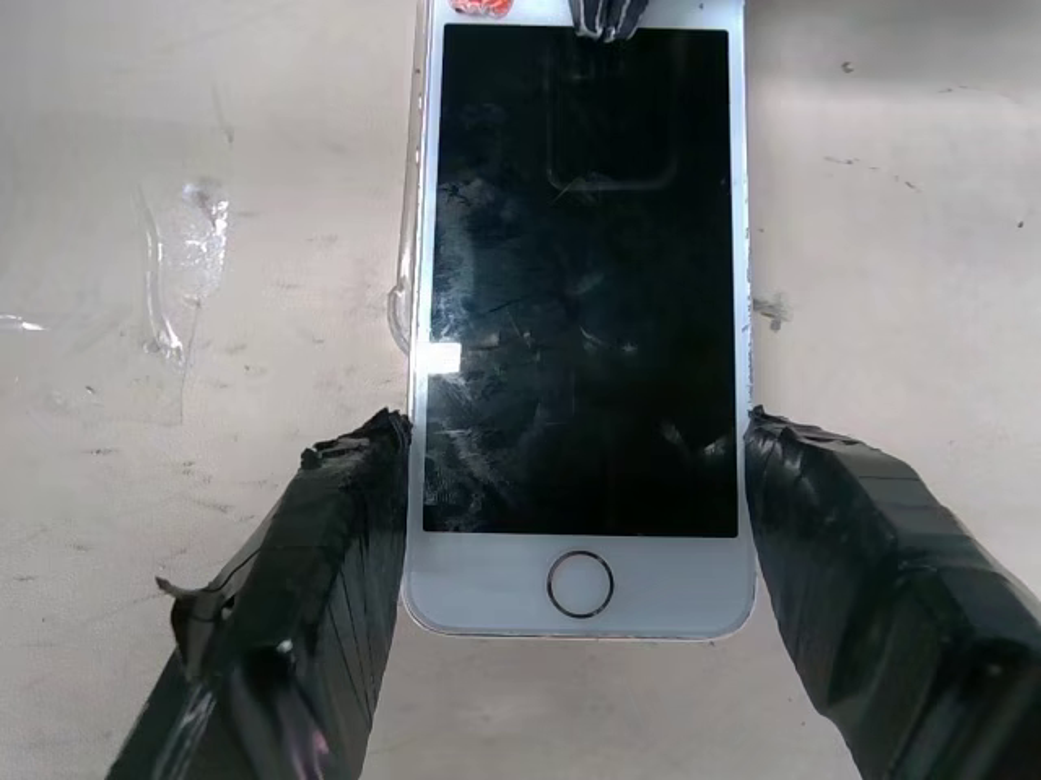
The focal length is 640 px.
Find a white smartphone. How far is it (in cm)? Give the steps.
Position in the image: (579, 390)
Edges: (579, 38), (579, 636)
Span in the image = 636 - 38 = 598 px
True span ≈ 9.6 cm
Depth = focal length * true span / span in the image = 640 * 9.6 / 598 = 10.3 cm
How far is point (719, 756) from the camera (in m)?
0.109
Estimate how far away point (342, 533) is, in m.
0.068
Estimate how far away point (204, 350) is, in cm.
12.0
